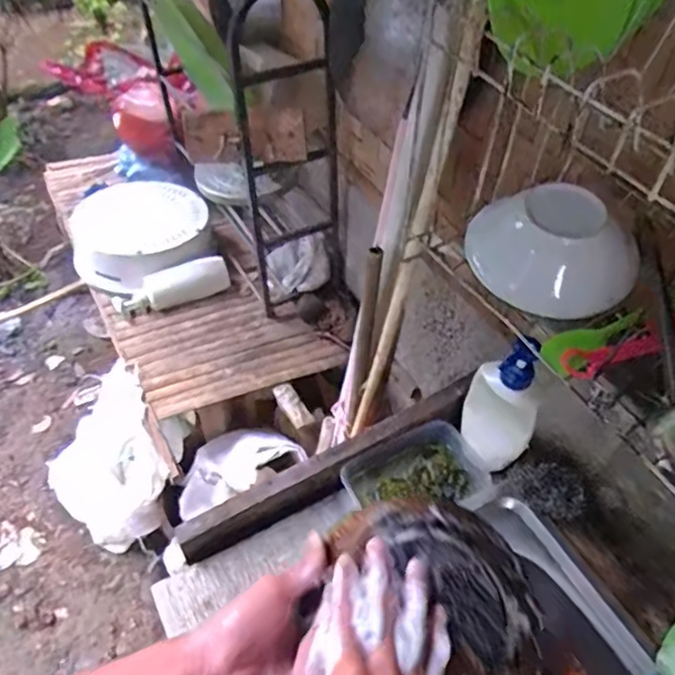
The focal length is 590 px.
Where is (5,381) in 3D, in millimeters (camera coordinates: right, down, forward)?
(-1140, 152, 2015)

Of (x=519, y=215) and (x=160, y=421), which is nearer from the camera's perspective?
(x=519, y=215)

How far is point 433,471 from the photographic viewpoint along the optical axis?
784mm

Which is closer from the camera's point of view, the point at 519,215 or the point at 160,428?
the point at 519,215

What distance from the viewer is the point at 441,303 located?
104.0 cm

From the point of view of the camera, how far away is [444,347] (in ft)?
3.537

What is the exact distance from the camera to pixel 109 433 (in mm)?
1267

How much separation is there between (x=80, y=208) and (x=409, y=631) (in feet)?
4.495

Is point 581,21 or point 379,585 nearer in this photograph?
point 379,585

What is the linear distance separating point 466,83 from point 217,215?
0.917 meters

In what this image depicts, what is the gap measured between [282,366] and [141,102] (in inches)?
31.09

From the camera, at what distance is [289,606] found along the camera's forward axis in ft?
1.399

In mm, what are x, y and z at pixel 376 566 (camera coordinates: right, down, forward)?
(28, 165, 424)

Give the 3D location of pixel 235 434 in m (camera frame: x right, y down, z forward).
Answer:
(-0.206, 0.197, 1.187)

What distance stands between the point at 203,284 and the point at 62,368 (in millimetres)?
922

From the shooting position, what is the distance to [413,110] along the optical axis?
0.724m

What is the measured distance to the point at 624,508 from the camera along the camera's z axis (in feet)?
2.363

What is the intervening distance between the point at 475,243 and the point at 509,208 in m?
0.049

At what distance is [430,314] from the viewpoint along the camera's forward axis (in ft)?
3.569

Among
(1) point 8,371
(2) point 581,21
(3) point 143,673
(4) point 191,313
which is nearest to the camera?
(3) point 143,673

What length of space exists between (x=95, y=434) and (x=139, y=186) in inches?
23.87

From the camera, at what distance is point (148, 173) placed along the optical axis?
5.100 feet

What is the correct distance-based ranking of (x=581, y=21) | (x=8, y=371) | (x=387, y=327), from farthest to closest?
(x=8, y=371), (x=387, y=327), (x=581, y=21)
